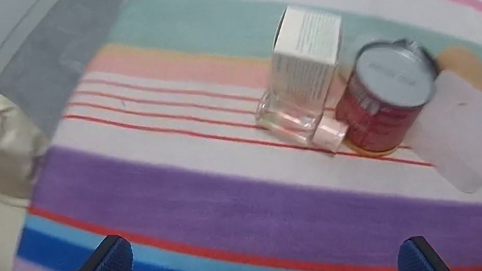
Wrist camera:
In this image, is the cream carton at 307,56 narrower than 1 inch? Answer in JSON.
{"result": false}
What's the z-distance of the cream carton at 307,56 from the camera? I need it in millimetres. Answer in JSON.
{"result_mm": 198}
